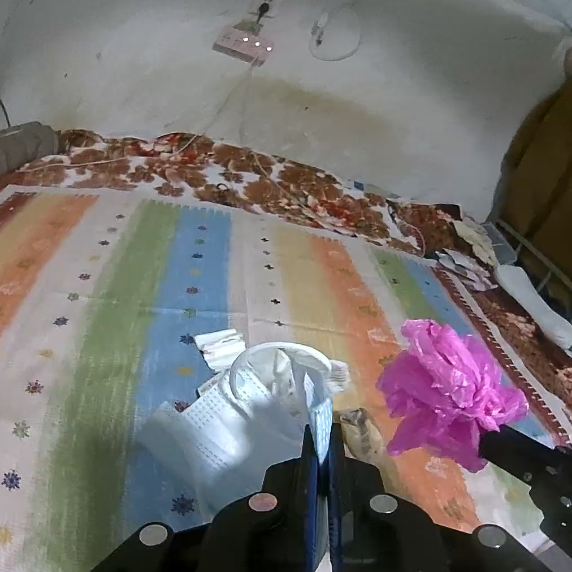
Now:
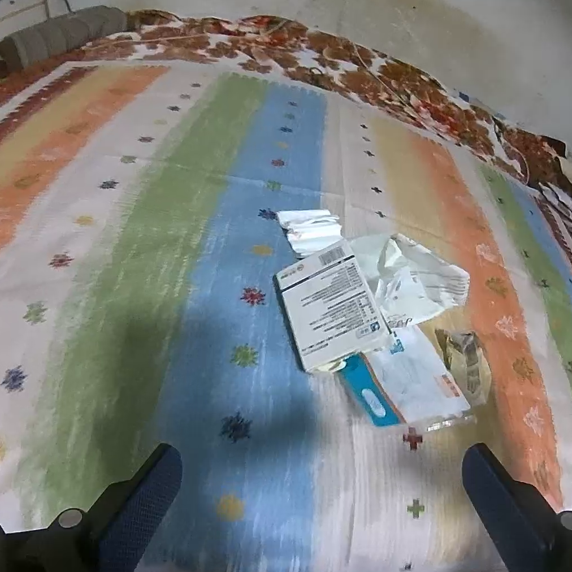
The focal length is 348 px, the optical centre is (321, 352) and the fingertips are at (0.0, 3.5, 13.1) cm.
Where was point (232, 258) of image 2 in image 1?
[163, 380]
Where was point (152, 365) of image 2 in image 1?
[116, 467]
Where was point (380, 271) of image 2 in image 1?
[275, 375]
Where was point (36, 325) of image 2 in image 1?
[23, 439]
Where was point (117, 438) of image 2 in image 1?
[98, 522]
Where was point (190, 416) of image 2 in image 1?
[150, 501]
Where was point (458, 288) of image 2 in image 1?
[340, 376]
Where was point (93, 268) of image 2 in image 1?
[61, 394]
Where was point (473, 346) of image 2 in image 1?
[362, 419]
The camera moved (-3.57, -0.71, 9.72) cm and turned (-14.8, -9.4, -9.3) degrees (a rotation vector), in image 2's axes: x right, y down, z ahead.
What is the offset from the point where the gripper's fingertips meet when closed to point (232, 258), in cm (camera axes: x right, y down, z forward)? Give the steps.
Same point in image 1: (163, 380)
Lens distortion: too large to triangulate
Depth ≈ 31.5 cm
Right of the camera ≈ -8.5 cm
Down from the camera ≈ -9.0 cm
From the fingertips = (right, down, depth) - fingertips = (-8.5, -9.0, 31.5) - (0.0, 3.5, 13.1) = (-8.5, -12.5, 18.4) cm
Between the fingers? no
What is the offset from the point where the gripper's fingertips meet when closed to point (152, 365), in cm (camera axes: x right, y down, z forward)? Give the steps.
Same point in image 1: (116, 467)
Lens distortion: too large to triangulate
Depth ≈ 24.1 cm
Right of the camera ≈ -12.8 cm
Down from the camera ≈ 0.9 cm
From the fingertips = (right, down, depth) - fingertips = (-12.8, 0.9, 24.1) - (0.0, 3.5, 13.1) = (-12.8, -2.6, 11.0) cm
Between the fingers? no
